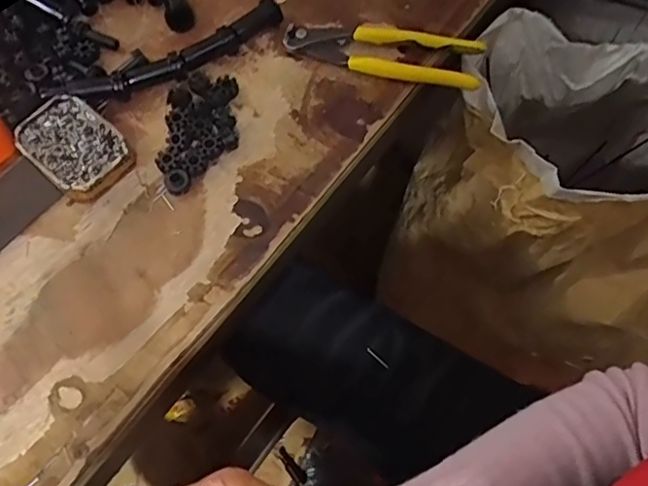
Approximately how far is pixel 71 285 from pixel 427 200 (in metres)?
0.36

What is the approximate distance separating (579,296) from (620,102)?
0.22 metres

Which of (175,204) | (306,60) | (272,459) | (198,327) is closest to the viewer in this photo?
(198,327)

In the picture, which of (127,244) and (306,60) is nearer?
(127,244)

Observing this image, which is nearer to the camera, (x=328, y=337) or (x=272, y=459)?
(x=328, y=337)

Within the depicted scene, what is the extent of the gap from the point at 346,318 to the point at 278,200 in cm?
10.4

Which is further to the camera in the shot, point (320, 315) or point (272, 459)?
point (272, 459)

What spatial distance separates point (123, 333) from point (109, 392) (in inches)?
1.56

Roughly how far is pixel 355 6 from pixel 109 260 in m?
0.30

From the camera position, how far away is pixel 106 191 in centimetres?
41.6

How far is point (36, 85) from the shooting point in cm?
44.8

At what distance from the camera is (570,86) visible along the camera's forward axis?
0.52m

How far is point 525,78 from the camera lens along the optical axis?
0.52m

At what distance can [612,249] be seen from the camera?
48.2cm

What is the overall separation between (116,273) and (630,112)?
56.6 centimetres

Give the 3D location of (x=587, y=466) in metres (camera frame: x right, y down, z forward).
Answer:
(0.158, 0.134, 0.334)

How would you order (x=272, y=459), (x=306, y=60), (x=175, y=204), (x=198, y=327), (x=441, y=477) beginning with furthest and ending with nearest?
(x=272, y=459) → (x=306, y=60) → (x=175, y=204) → (x=198, y=327) → (x=441, y=477)

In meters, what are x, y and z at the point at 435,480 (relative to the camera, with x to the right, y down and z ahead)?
(0.063, 0.133, 0.311)

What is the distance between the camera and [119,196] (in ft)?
1.40

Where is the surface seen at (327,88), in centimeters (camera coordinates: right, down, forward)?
(0.3, -12.6, 45.6)

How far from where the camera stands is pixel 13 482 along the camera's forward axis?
1.123 feet

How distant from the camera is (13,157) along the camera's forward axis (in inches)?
16.80

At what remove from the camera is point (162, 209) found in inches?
16.51
